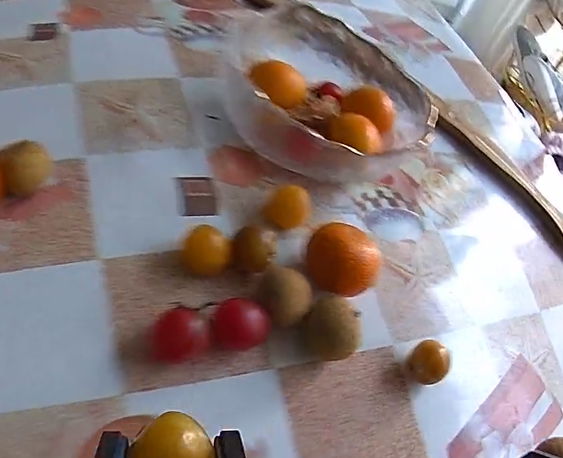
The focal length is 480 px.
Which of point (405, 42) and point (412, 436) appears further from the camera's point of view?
point (405, 42)

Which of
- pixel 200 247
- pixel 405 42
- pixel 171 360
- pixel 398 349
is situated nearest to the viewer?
pixel 171 360

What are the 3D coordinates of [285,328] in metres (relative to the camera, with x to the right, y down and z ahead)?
(0.002, 0.045, 0.215)

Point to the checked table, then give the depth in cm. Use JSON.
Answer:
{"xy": [27, 320], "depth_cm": 17.7}

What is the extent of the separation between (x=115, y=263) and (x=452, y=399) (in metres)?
0.179

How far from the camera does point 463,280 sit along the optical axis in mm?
275

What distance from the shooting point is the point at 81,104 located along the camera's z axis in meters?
0.256

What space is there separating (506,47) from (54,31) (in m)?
1.670

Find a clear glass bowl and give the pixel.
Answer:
(323,101)

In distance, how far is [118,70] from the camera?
11.10 inches

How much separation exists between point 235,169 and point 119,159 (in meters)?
0.062

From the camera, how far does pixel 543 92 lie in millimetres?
1344

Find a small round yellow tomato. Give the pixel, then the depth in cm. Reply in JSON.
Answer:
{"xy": [171, 454], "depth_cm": 9.9}

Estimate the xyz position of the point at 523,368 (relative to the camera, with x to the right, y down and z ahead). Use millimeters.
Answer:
(149, 74, 256)

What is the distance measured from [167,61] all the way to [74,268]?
16.6 centimetres

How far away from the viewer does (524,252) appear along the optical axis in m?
0.314

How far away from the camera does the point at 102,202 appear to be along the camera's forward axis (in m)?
0.222

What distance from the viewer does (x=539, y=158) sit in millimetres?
391

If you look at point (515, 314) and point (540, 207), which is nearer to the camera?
point (515, 314)

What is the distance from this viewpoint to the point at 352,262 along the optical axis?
0.214 m
